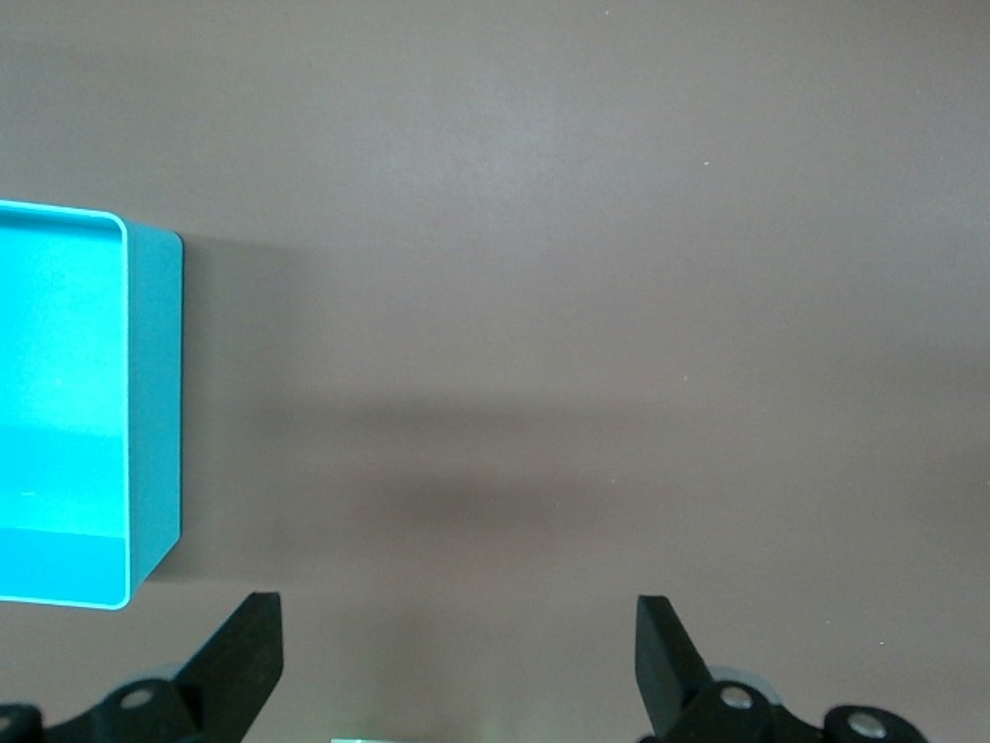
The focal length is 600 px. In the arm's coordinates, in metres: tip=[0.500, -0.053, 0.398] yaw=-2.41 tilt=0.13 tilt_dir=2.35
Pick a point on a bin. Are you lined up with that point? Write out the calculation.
Bin: pixel (157, 418)
Spot straight below the gripper: (485, 351)
Error right in the picture ≈ -0.282 m
Error up in the picture ≈ -0.044 m
Picture right, in the arm's axes = (cos(yaw), sin(yaw)) = (cos(-2.41), sin(-2.41)) = (-0.744, -0.668)
Picture up, in the arm's axes = (-sin(yaw), cos(yaw)) = (0.668, -0.744)
Move = error right × picture right + error up × picture up = -0.282 × (-0.744, -0.668) + (-0.044) × (0.668, -0.744) = (0.180, 0.221) m
New position = tip + move = (0.500, -0.053) + (0.180, 0.221) = (0.680, 0.168) m
Distance to move = √(0.180² + 0.221²) = 0.285 m
Lined up (within 0.02 m)? 0.285 ≥ 0.02, so no
